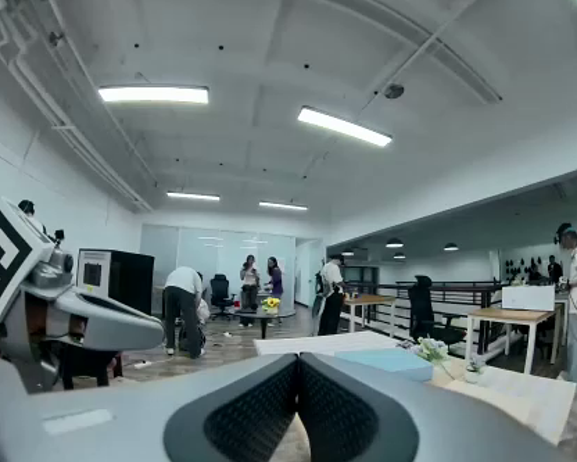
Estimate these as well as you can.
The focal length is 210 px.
Measured from the camera, point (226, 305) is 506 centimetres away.
Relative to the camera, point (405, 197) sits at a depth of 346 centimetres.
Measured from the camera, point (418, 317) is 215 centimetres away.
